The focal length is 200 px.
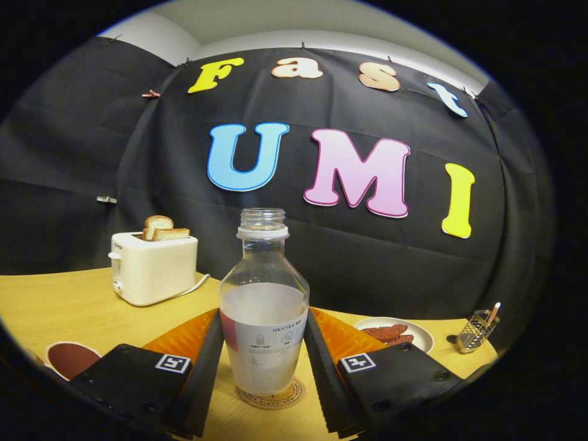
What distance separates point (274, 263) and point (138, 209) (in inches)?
38.24

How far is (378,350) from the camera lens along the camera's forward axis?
0.232 ft

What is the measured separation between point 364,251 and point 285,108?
636mm

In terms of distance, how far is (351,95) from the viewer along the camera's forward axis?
60.3 cm

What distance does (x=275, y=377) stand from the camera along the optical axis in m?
0.10

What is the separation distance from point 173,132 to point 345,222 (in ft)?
2.88

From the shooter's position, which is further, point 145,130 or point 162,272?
point 145,130

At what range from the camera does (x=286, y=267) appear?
11.5 cm

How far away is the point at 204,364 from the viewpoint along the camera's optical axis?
63mm

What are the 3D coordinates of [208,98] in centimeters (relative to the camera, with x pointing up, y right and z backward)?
(66.4, -37.0, -71.2)

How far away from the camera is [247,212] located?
0.11 meters

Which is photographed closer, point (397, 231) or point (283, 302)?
point (283, 302)

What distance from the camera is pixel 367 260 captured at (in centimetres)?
58.1

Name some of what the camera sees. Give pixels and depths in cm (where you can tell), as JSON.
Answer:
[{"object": "white-rimmed cup", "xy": [71, 359]}, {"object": "round coaster", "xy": [277, 400]}, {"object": "white toaster", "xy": [153, 267], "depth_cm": 33.4}, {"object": "plate", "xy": [421, 334]}, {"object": "clear plastic bottle", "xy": [263, 305]}, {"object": "small wire holder", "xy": [475, 331]}]

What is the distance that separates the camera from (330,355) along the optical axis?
7.8cm

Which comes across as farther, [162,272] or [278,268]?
[162,272]

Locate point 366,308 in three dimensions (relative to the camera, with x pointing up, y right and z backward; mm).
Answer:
(-323, 248, -571)

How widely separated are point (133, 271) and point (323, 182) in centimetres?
57.8
